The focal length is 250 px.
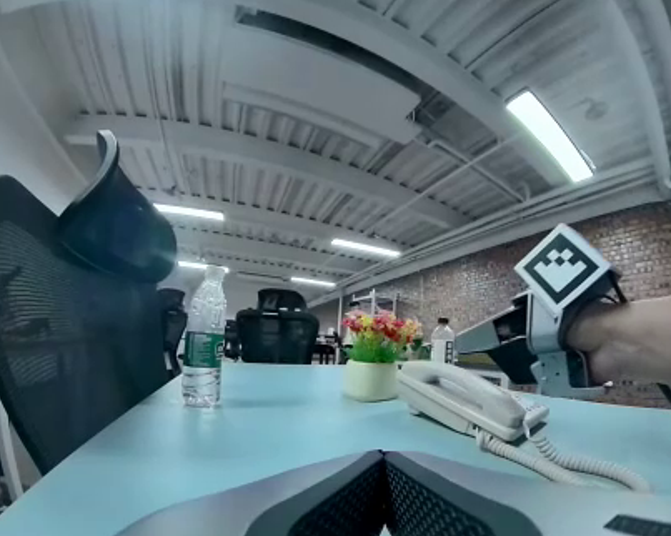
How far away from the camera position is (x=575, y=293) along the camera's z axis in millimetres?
152

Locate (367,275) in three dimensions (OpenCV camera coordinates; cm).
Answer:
(67.8, 15.3, 548.6)

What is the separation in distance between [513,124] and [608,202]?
5.748ft

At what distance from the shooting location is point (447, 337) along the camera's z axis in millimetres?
626

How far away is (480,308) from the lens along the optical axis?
3.454 m

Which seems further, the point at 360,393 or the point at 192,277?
the point at 192,277

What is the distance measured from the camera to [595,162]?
74.33 inches

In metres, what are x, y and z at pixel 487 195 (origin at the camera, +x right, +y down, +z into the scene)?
(2.165, -1.175, 3.333)

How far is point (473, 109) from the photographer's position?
1.637 metres

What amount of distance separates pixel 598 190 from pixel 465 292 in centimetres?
245.4

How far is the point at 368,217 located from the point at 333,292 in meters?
1.913

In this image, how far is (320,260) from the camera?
551.4cm

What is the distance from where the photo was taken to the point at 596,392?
12.9cm

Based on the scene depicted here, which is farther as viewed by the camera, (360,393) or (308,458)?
(360,393)

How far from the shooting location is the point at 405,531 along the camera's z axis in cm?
5.8

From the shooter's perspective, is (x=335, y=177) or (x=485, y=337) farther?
(x=335, y=177)

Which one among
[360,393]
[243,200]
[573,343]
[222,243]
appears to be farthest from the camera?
[222,243]

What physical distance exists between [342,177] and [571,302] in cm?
314.7

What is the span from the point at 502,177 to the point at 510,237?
36.86 inches

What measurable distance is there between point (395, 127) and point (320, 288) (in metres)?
3.981

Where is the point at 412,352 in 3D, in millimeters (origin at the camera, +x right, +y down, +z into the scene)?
(189, 209, 583)

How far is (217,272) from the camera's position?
436 mm

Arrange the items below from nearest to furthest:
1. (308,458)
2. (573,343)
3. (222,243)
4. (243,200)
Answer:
(573,343), (308,458), (243,200), (222,243)
